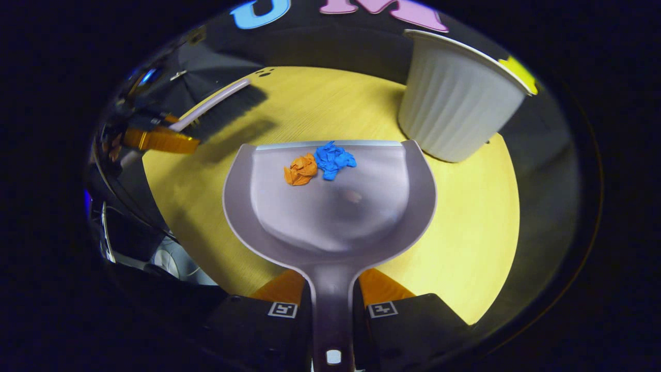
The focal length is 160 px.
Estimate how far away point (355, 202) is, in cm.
16.7
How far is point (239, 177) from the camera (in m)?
0.16
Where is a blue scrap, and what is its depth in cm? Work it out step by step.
Pixel: (338, 155)
Endpoints: (318, 167), (348, 152)
Size in the image = sqrt((348 - 318)^2 + (167 - 152)^2) = 34 px
Actual size ≈ 3.7 cm
Depth = focal length * actual size / size in the image = 160 * 3.7 / 34 = 17.4 cm
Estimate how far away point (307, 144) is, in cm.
18.3
